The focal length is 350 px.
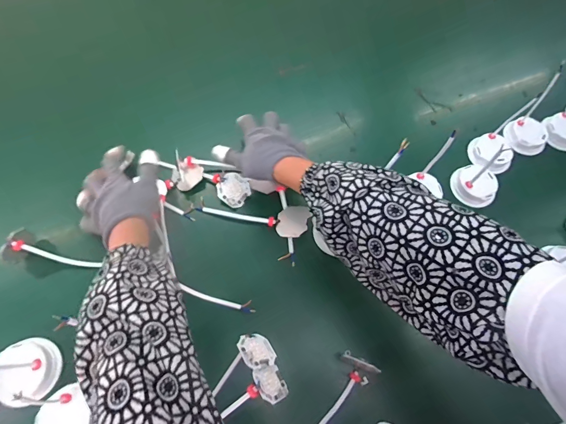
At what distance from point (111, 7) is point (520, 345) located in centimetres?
72.3

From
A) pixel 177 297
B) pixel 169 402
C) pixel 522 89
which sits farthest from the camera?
pixel 522 89

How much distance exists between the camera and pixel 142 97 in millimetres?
689

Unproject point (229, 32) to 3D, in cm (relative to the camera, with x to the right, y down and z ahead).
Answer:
(-8.9, -30.2, 60.1)

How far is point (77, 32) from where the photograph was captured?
627 mm

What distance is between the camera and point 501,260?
25.8 cm

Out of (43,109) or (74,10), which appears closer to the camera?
(74,10)

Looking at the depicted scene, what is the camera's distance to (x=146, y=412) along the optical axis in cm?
25.0

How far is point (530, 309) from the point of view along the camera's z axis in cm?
22.8

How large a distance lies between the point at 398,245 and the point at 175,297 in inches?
8.20

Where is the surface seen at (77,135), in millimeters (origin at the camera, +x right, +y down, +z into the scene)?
(-403, -151, 728)

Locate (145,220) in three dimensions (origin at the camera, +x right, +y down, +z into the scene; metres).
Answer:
(-0.158, 0.009, 0.419)

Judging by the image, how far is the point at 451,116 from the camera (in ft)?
2.080

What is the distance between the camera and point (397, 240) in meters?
0.296

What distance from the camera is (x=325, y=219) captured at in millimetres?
351

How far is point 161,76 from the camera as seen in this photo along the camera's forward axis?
26.07 inches

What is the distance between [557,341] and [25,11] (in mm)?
820

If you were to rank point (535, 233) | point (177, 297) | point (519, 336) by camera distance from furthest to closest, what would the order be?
point (535, 233), point (177, 297), point (519, 336)

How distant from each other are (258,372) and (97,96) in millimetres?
585

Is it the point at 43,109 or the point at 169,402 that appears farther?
the point at 43,109

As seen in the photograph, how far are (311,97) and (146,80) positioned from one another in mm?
307

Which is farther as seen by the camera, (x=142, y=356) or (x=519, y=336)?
(x=142, y=356)

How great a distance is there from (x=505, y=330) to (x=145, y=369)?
0.899 ft
